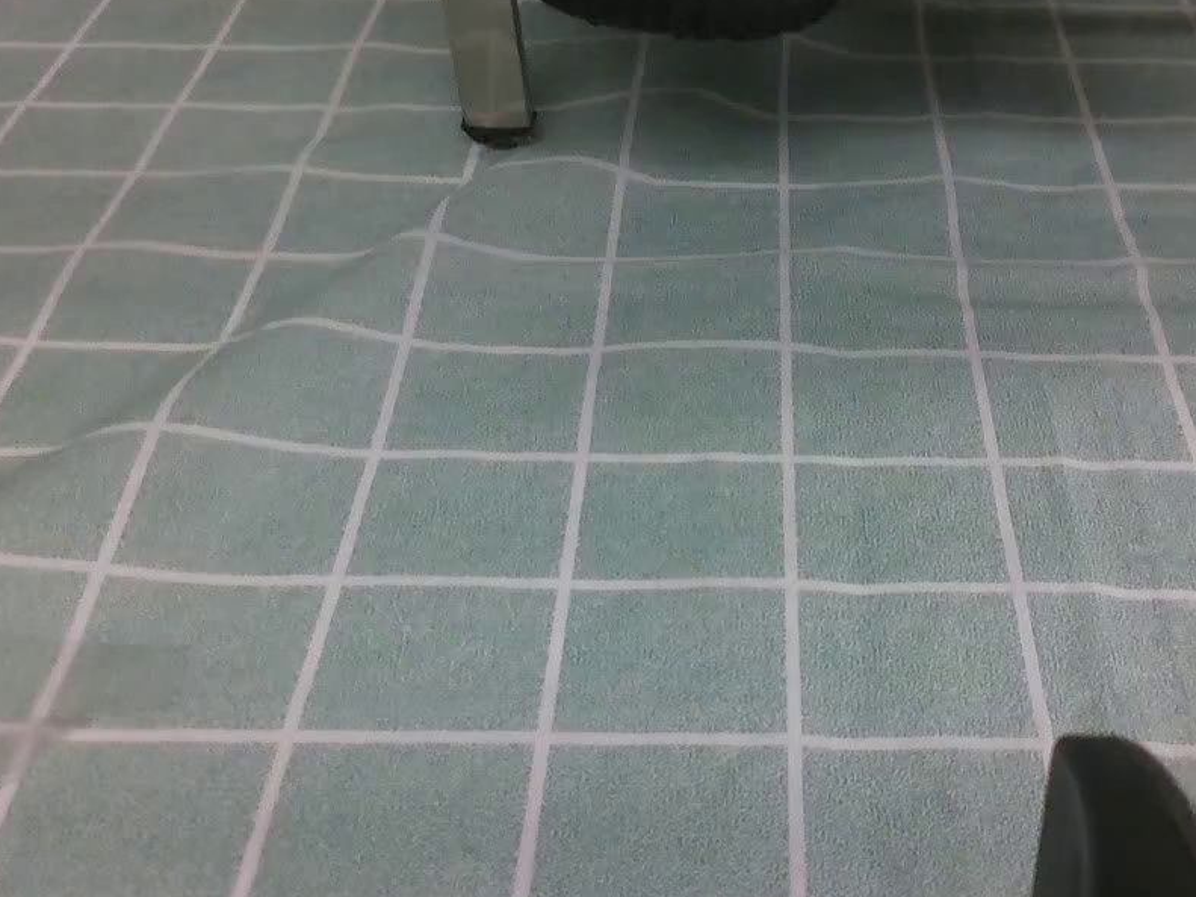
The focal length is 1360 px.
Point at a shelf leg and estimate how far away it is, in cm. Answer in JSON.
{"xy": [486, 40], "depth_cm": 39.2}
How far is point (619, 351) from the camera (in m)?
0.341
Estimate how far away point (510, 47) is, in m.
0.393
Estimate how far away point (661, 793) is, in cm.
24.9
